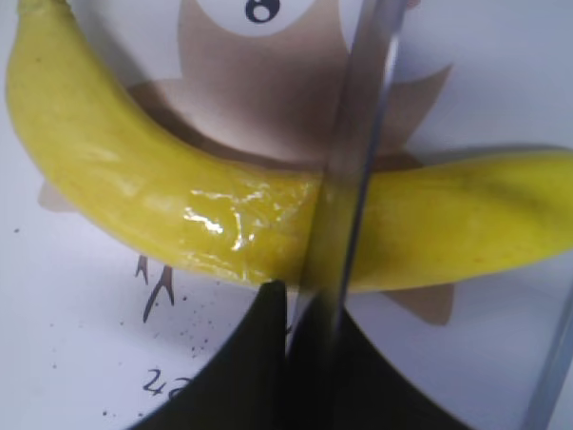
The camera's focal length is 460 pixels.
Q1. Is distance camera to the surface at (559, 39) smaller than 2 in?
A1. No

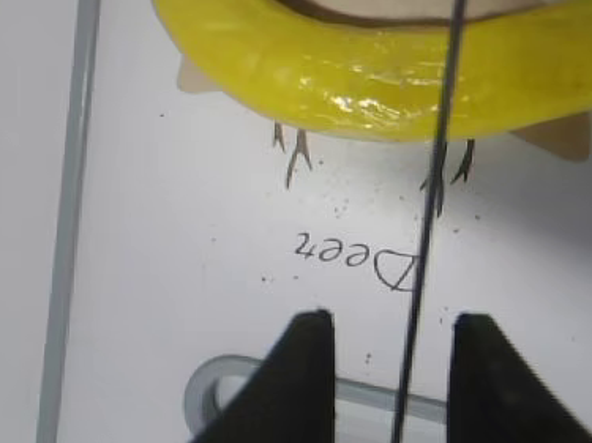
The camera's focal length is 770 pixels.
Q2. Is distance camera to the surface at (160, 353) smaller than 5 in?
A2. No

